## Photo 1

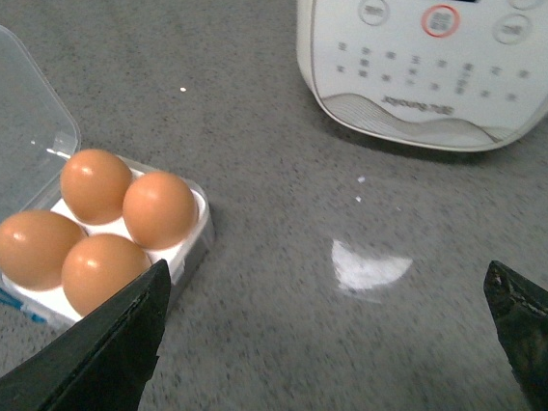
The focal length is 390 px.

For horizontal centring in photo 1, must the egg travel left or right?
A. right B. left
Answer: A
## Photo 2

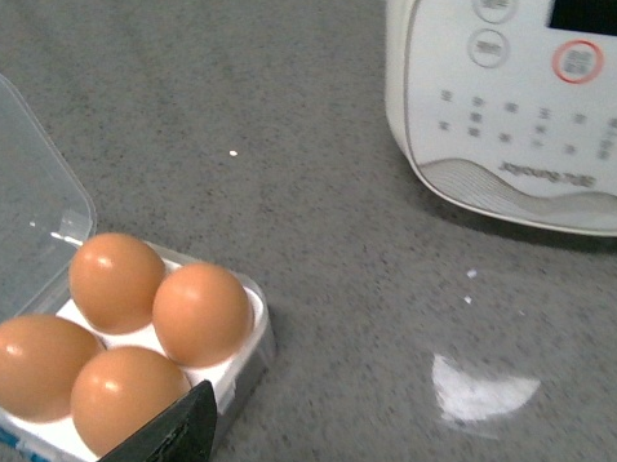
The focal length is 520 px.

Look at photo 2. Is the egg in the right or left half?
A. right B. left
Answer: B
